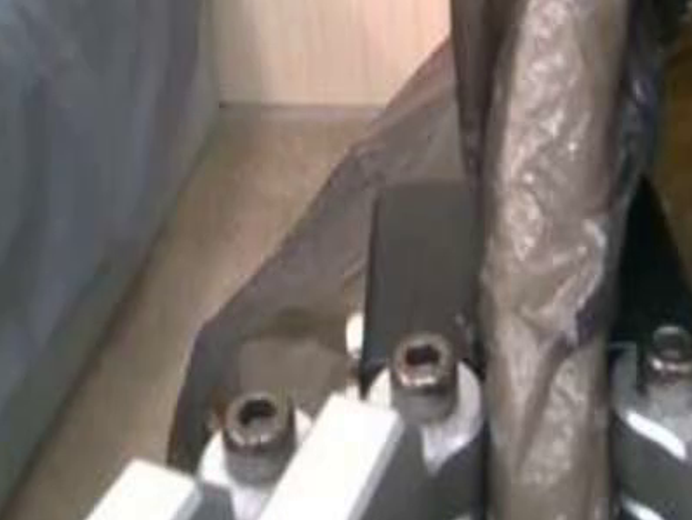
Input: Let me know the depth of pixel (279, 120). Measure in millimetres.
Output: Roughly 1056 millimetres.
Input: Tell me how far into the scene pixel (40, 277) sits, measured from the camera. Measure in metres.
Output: 0.625 metres.
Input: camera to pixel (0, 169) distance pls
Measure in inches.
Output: It's about 22.9 inches away.
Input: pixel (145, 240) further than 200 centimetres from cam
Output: No
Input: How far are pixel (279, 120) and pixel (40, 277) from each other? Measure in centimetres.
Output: Approximately 47.1 centimetres.
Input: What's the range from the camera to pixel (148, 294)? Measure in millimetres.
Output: I'd estimate 859 millimetres.
